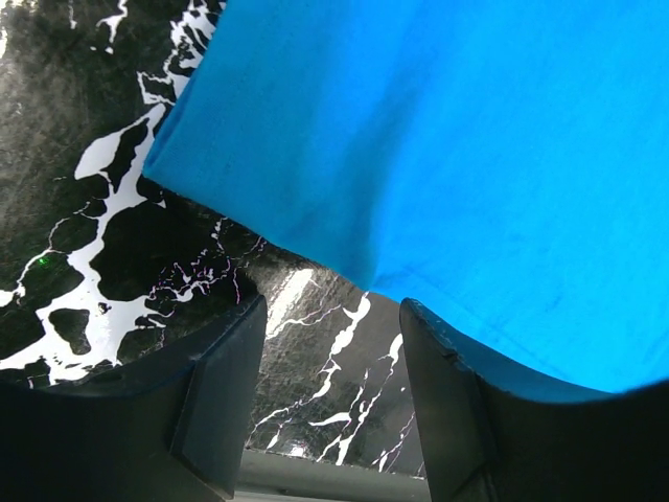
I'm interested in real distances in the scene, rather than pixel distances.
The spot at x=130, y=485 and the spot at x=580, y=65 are 9in apart.
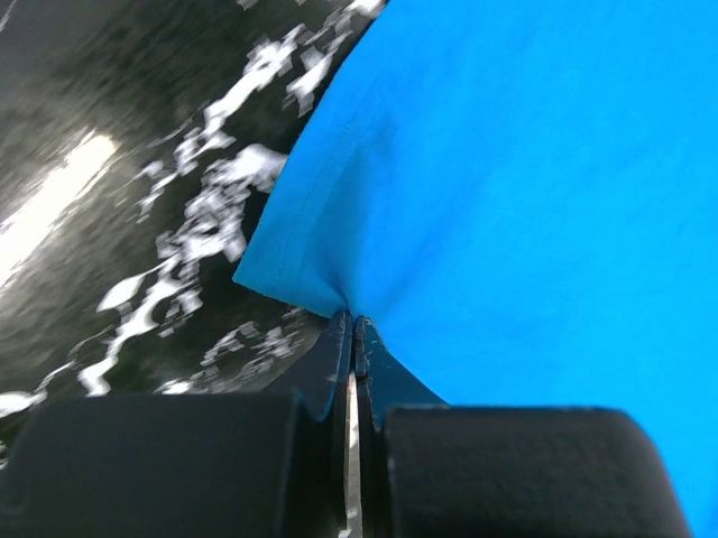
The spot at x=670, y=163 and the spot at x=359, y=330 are 7in apart.
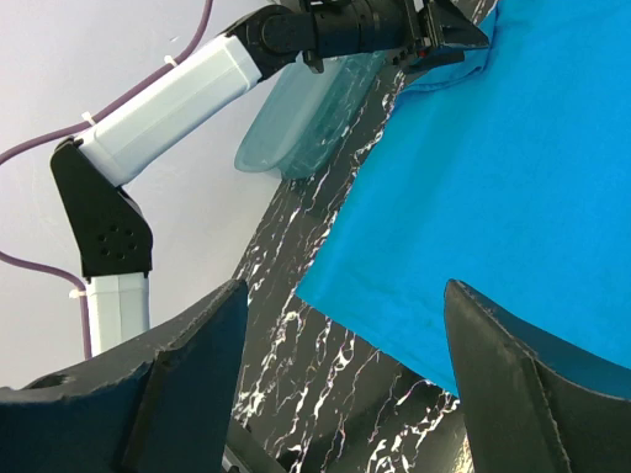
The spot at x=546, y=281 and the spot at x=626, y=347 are 3in apart.
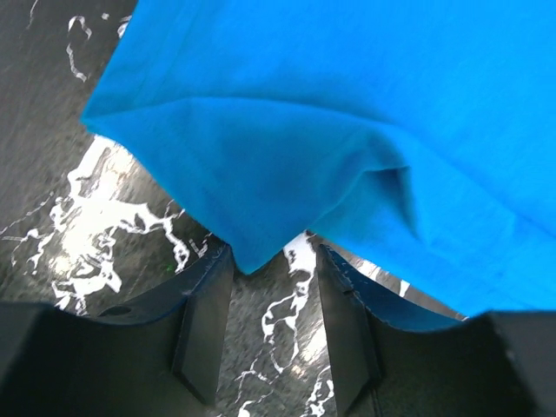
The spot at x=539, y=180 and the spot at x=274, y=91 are 6in apart.
